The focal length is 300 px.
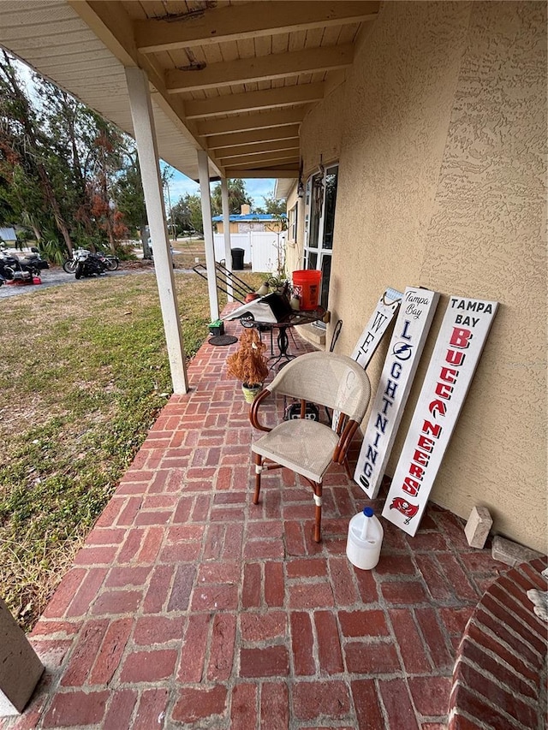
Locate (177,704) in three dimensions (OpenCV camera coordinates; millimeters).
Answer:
(-388, 1369, 1211)

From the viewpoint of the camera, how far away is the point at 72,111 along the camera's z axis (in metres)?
14.3

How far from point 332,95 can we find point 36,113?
17.6 metres

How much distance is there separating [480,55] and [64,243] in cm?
1797

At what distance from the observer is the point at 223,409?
312cm

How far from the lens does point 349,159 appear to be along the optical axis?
287cm

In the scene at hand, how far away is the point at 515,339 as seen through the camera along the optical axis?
149 cm

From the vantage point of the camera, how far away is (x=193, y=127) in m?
3.69

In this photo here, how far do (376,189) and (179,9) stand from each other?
1.70 meters

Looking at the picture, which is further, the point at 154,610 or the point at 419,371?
the point at 419,371

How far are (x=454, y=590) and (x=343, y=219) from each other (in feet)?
10.2

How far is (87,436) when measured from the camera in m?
2.85

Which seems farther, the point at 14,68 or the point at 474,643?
the point at 14,68

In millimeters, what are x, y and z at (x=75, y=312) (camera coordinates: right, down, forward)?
(-4693, -1237, 7121)

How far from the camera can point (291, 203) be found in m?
8.38

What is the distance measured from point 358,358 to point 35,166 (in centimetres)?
1812

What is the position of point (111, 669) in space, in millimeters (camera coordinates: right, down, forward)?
(-704, 1323, 1306)

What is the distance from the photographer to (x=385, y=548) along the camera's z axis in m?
1.80

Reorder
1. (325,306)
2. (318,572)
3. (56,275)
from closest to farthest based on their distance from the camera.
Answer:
(318,572)
(325,306)
(56,275)

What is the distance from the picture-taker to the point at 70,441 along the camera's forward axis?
2.82m

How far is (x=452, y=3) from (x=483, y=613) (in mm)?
2918

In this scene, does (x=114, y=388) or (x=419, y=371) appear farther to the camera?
(x=114, y=388)

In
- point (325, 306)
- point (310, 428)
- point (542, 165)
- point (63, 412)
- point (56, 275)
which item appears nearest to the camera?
point (542, 165)
